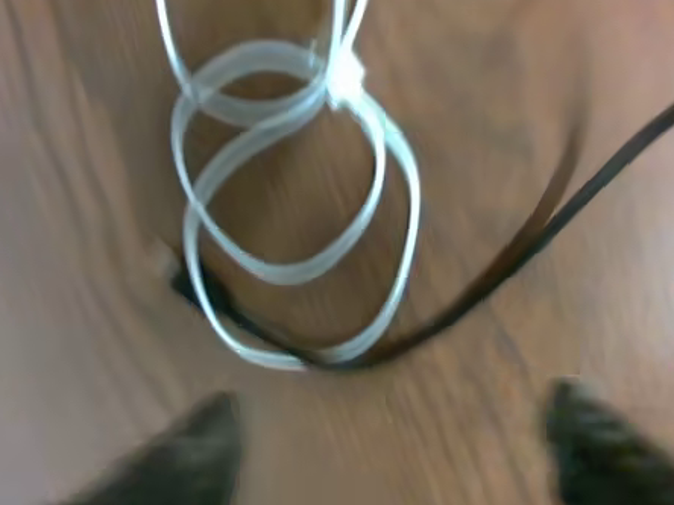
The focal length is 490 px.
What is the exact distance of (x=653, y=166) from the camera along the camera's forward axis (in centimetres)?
14.6

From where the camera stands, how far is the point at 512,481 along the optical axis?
0.184 metres

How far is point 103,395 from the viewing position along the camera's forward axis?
0.285m

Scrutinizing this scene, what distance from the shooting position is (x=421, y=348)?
192 millimetres

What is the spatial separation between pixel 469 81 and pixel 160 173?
149 mm

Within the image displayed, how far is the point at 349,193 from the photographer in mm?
196

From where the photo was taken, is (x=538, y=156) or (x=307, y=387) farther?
(x=307, y=387)

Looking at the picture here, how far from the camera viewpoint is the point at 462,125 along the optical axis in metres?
0.172

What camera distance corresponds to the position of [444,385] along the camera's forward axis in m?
0.191

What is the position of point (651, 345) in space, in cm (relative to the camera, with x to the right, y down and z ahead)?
(10.5, 3.1, 15.4)

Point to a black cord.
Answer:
(591,190)

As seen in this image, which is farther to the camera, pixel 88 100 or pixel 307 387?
pixel 88 100

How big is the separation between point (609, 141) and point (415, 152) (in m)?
0.066

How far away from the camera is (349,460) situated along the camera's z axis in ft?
0.710

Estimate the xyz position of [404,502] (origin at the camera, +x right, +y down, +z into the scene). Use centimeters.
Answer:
(2.9, 10.7, 20.7)

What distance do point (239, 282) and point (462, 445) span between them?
0.119m
